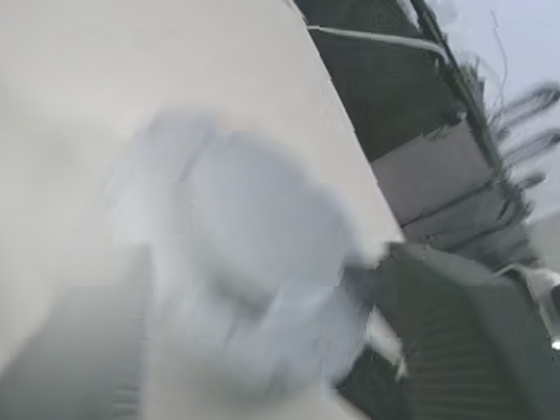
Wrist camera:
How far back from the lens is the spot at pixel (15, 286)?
~163 mm.
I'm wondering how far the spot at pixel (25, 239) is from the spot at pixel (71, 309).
~106 mm.
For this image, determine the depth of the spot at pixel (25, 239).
~173 mm.
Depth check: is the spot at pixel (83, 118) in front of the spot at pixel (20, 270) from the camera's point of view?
No.
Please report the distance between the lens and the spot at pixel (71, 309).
~77 mm.
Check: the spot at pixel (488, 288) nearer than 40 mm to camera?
No.
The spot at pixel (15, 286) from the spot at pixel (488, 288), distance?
~126 mm.
